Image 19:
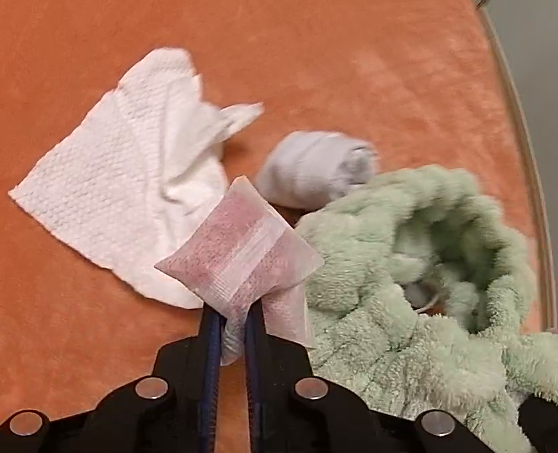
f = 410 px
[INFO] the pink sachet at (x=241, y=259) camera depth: 11.7 centimetres.
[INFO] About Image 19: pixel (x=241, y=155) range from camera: 26.1 centimetres.
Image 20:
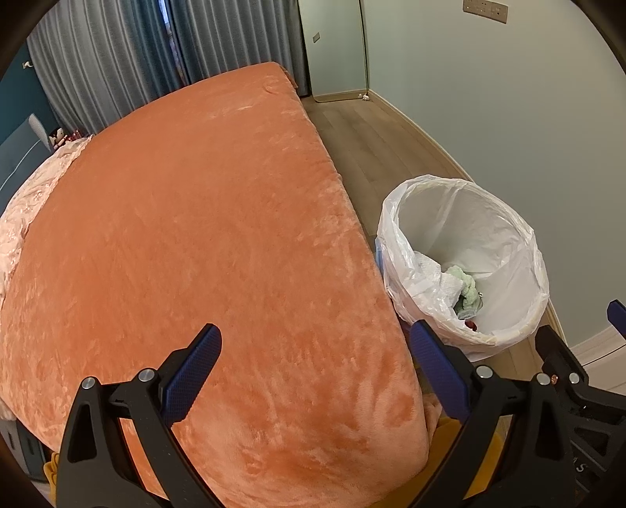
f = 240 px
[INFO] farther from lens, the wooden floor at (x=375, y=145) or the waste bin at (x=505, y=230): The wooden floor.
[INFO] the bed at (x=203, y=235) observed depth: 33.7 centimetres.
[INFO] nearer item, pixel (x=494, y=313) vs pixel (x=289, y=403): Pixel (x=289, y=403).
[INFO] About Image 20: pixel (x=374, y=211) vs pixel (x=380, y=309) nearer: Pixel (x=380, y=309).
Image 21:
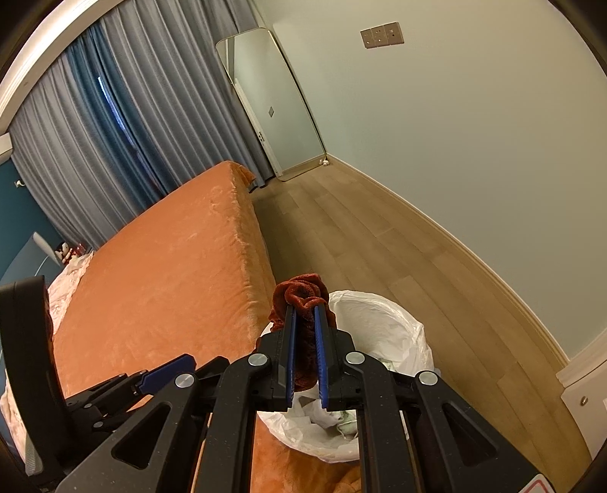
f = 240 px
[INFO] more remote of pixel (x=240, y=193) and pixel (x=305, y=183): Pixel (x=305, y=183).
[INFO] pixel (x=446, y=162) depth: 75.0 centimetres.
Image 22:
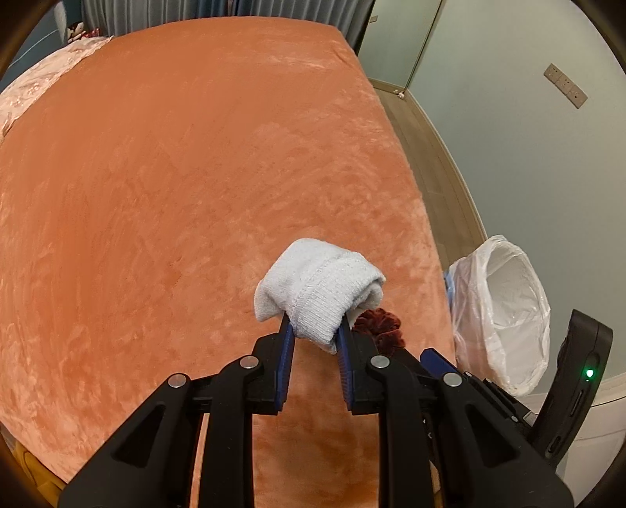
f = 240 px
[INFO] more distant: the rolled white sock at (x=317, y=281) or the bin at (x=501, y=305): The bin.
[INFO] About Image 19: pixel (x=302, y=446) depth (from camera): 6.9 centimetres.
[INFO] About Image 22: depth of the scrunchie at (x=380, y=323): 21.0 centimetres.
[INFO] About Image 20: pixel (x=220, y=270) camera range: 29.8 centimetres.
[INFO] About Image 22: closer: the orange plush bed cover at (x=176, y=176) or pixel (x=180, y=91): The orange plush bed cover at (x=176, y=176).
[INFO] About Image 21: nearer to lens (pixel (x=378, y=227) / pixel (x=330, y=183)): Pixel (x=378, y=227).
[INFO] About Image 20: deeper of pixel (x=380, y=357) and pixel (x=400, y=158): Pixel (x=400, y=158).
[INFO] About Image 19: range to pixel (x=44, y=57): 22.5 centimetres.
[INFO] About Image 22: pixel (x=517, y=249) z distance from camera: 30.9 centimetres.
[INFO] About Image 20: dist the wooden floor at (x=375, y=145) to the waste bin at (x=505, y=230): 114.6 centimetres.
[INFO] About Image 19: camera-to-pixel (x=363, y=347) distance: 15.0 centimetres.
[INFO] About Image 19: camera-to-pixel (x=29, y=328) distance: 17.2 centimetres.
